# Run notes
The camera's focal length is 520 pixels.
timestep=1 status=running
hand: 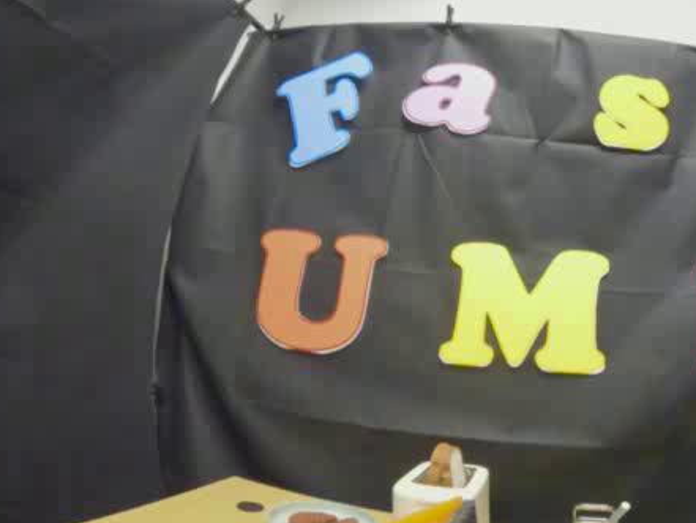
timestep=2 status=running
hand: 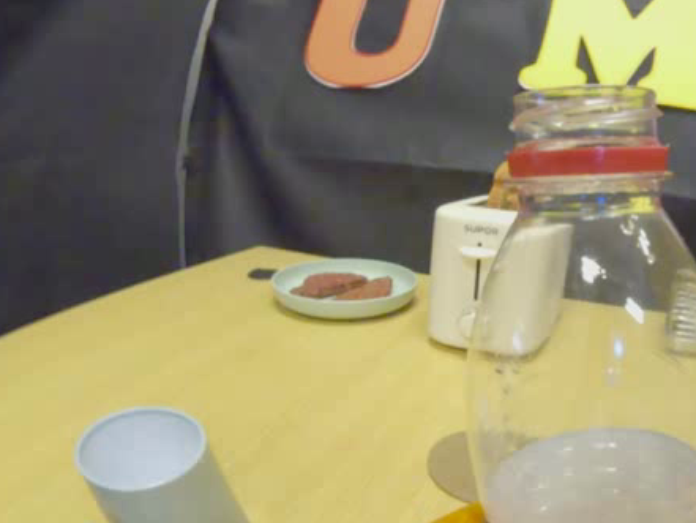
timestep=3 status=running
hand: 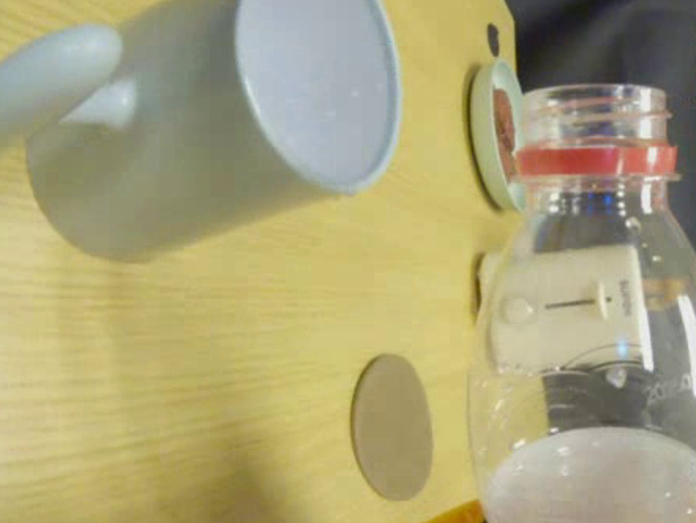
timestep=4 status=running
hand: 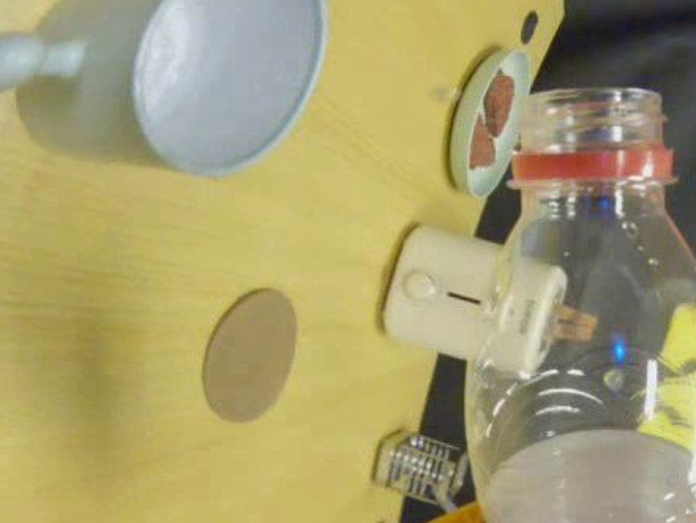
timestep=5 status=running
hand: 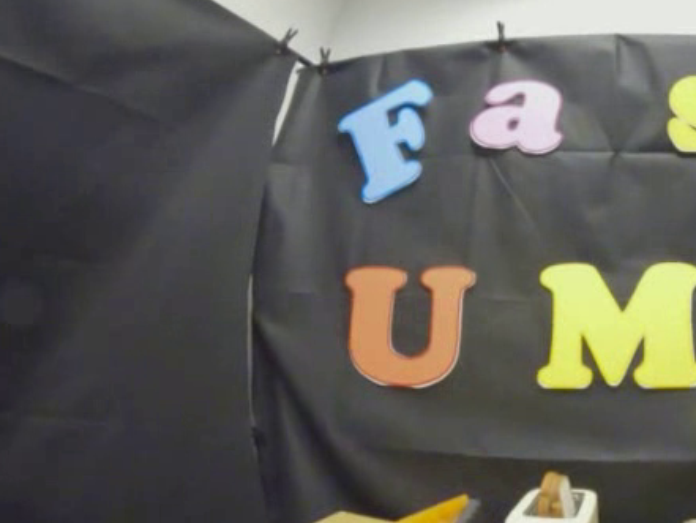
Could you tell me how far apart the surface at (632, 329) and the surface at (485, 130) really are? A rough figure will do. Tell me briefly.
About 27 inches, straight-line.
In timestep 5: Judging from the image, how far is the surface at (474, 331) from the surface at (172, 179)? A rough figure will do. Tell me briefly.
Roughly 36 inches in a straight line.
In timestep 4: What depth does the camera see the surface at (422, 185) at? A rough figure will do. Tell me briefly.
The depth is 21 inches.
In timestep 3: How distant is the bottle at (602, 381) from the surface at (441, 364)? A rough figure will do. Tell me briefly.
approx 12 inches
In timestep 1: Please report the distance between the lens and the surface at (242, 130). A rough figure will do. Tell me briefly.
About 60 inches.
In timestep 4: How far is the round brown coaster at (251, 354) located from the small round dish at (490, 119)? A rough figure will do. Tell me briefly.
I'd say 16 inches.
